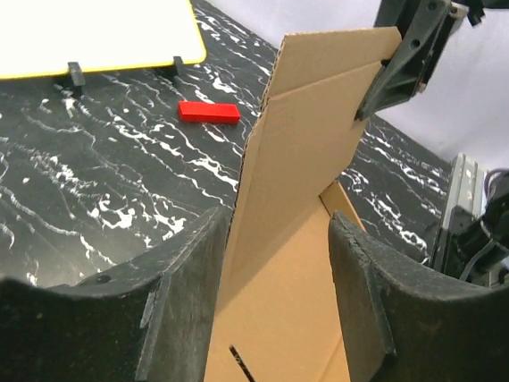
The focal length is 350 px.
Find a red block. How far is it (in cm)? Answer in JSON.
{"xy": [191, 111], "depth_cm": 48.6}
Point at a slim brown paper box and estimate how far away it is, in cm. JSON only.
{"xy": [316, 151], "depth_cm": 27.0}
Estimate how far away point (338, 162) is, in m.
0.352
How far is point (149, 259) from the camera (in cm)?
9.0
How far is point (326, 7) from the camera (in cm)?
72.3
